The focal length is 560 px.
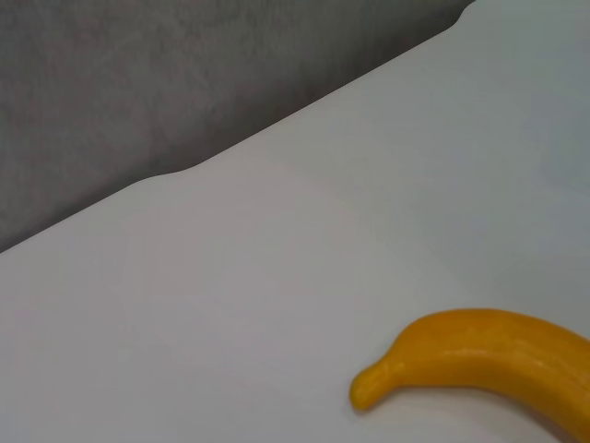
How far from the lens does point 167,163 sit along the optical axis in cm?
48.2

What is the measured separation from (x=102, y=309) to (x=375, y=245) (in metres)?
0.190

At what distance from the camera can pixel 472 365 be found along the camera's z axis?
0.271m

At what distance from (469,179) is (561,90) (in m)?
0.122

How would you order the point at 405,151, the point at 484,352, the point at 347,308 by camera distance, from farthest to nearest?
the point at 405,151 → the point at 347,308 → the point at 484,352

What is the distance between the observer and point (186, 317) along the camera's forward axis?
0.363 metres

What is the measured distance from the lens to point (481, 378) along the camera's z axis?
27.2cm

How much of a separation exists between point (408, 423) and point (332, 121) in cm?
27.5

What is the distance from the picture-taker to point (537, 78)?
0.458 meters

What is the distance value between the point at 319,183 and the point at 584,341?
0.708 feet

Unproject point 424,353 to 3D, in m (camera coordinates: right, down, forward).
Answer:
(0.067, 0.064, 0.278)

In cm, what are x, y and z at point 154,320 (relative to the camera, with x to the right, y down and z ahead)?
(-8.8, 6.3, 36.8)

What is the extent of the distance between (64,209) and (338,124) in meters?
0.236

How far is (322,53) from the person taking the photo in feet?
1.716

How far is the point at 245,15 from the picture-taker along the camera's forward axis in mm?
458

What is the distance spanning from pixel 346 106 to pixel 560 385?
30.6 centimetres

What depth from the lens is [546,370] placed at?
0.258 metres

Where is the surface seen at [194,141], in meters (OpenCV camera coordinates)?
(-0.081, -0.071, 0.485)

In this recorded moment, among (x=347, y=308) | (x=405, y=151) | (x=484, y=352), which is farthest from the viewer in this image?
(x=405, y=151)

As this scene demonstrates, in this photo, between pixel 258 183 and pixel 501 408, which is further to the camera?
pixel 258 183

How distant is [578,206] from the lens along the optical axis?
354mm

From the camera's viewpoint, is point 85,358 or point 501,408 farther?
point 85,358
